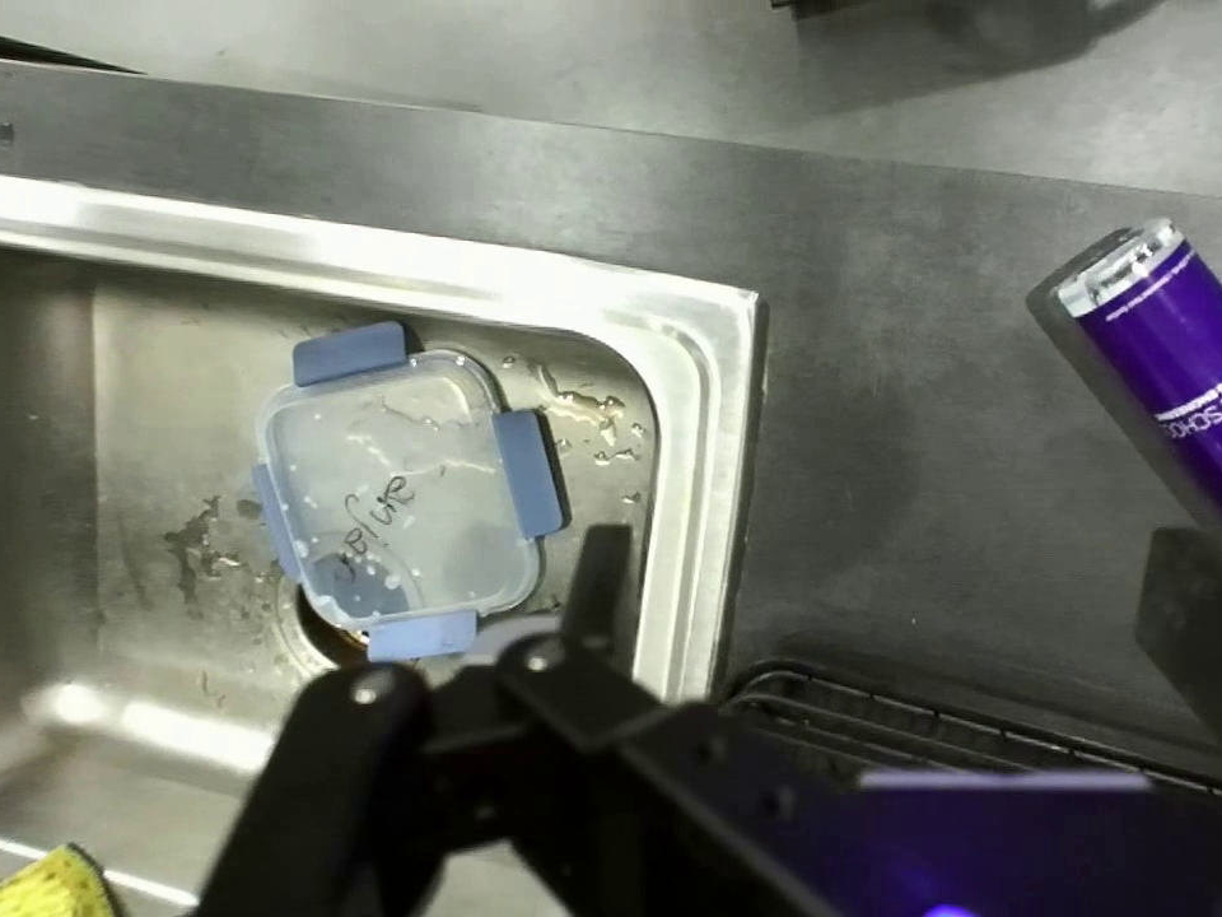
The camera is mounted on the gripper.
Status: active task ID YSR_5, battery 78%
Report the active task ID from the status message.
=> YSR_5
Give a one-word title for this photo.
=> Sink
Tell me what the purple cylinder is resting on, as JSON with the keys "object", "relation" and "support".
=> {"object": "purple cylinder", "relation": "on", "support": "metal counter"}
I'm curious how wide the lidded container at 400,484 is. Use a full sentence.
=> The physical width of the lidded container at 400,484 comes out to 20.4 centimeters.
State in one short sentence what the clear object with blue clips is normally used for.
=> It is normally used for storing food.
